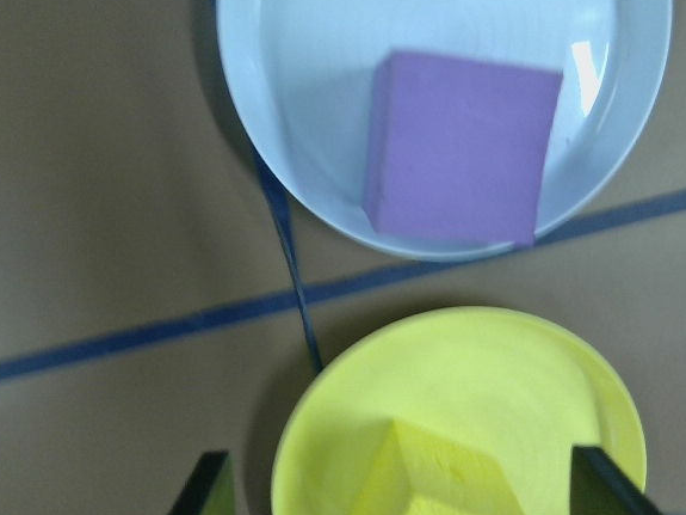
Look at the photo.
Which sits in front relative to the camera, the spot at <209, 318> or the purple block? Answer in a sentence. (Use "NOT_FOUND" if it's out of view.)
That's the purple block.

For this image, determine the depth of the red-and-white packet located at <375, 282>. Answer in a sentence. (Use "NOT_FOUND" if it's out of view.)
NOT_FOUND

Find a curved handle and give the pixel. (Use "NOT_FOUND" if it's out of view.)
NOT_FOUND

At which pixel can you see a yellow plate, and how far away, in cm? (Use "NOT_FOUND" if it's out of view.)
<498, 380>, 27.7 centimetres

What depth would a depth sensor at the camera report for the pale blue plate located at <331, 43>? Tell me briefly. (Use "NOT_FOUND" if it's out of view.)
24.0 centimetres or so.

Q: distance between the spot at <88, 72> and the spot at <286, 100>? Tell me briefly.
Estimated: 8.6 centimetres.

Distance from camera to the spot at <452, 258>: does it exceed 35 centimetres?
no

